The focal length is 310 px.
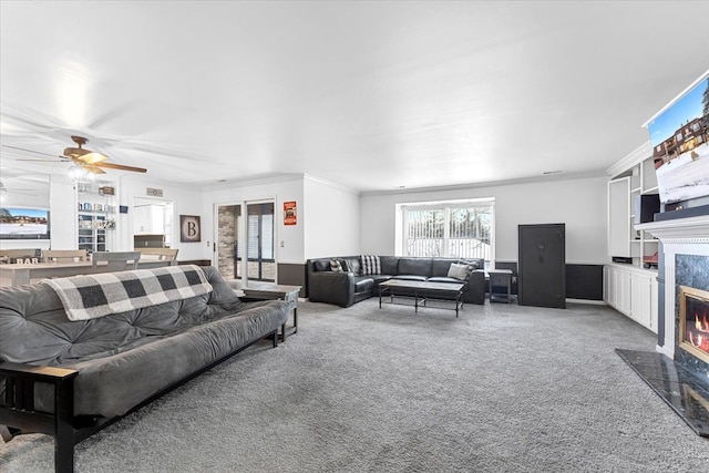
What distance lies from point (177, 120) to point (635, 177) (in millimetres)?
6211

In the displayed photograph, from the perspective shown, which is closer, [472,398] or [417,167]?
[472,398]

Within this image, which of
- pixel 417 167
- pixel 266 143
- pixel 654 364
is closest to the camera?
pixel 654 364

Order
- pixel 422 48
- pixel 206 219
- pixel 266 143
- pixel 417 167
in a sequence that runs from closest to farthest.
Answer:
pixel 422 48 < pixel 266 143 < pixel 417 167 < pixel 206 219

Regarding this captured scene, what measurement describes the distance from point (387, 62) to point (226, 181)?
5.36 meters

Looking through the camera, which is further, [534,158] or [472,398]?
[534,158]

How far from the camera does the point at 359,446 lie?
1.72 m

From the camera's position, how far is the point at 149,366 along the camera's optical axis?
1.80 m

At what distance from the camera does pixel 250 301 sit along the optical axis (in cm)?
354

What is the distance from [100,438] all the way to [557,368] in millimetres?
3497

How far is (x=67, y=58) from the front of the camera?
6.79ft

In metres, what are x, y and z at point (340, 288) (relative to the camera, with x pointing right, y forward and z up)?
(-0.25, 5.43, -0.93)

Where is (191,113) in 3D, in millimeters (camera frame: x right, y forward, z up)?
(-1618, 3023, 1218)

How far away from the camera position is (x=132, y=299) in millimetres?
2523

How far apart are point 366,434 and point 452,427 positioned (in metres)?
0.55

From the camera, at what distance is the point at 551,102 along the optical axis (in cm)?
276

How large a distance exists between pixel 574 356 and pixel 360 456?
263 centimetres

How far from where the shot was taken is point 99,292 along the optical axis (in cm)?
234

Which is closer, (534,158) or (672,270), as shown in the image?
(672,270)

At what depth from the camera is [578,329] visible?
4008 mm

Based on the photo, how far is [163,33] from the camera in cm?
183

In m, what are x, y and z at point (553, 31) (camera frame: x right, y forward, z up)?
(1.18, 1.81, 1.21)

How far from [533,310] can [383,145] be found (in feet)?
12.2
